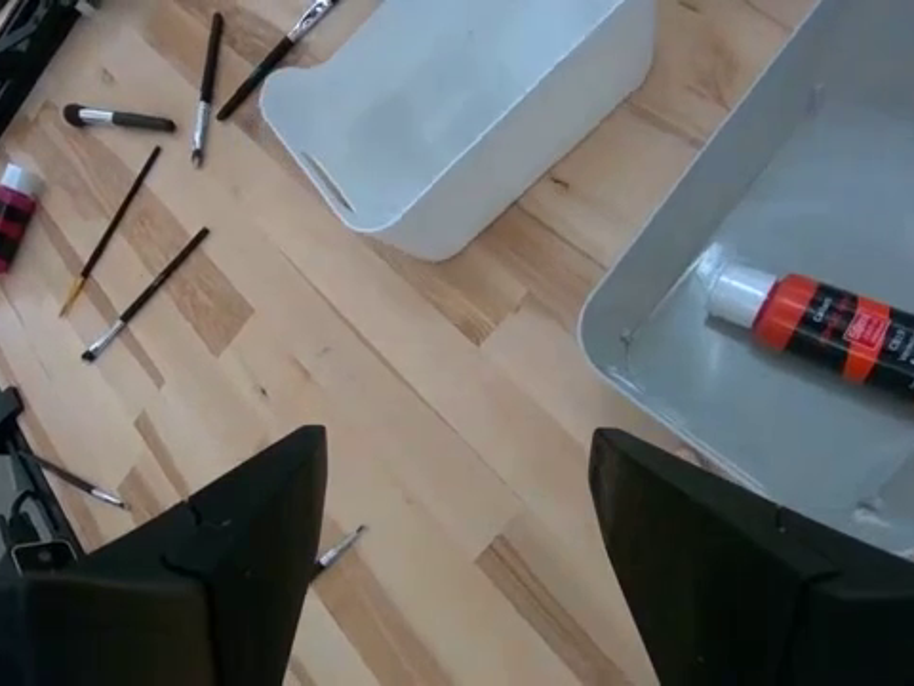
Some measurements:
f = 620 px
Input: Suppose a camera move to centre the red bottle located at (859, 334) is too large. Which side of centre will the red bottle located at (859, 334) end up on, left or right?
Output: left
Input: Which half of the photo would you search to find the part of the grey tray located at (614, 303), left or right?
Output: right
